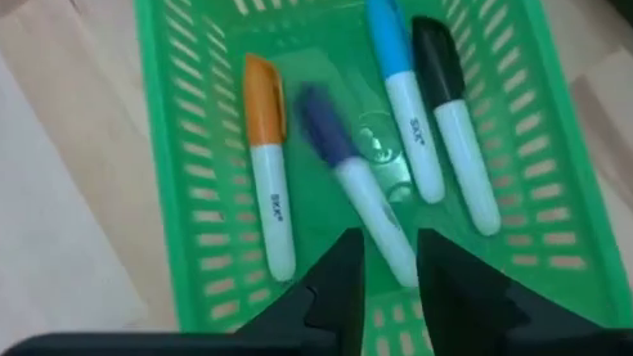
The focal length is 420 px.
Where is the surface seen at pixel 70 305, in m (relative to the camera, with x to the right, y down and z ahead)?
(-0.099, 0.051, 0.176)

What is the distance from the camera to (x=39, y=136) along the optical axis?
189 millimetres

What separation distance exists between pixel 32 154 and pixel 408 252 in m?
0.164

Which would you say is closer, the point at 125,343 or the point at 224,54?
the point at 125,343

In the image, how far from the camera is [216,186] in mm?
139

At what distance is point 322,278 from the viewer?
77mm

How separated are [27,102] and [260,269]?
0.131 meters

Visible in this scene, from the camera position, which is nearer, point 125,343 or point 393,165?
point 125,343

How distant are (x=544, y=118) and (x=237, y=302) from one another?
108 millimetres

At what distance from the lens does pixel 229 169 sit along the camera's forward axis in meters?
0.152

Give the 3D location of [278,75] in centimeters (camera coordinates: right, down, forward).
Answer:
(-1.5, -4.2, 17.2)

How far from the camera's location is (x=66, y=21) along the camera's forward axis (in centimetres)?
19.6

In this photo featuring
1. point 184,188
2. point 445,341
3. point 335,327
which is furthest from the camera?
point 184,188

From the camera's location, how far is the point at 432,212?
0.159 m

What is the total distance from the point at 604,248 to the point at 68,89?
0.690 feet

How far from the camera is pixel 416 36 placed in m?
0.161

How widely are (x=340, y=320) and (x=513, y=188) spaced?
10.1cm

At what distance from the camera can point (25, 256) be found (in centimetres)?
18.2

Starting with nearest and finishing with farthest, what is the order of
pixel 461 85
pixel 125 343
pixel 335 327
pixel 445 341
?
pixel 125 343
pixel 335 327
pixel 445 341
pixel 461 85

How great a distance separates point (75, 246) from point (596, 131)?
217 millimetres

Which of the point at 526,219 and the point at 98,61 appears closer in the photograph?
the point at 526,219

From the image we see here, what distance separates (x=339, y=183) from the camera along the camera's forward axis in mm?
166

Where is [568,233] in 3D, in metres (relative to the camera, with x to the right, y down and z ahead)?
(0.072, 0.016, 0.113)
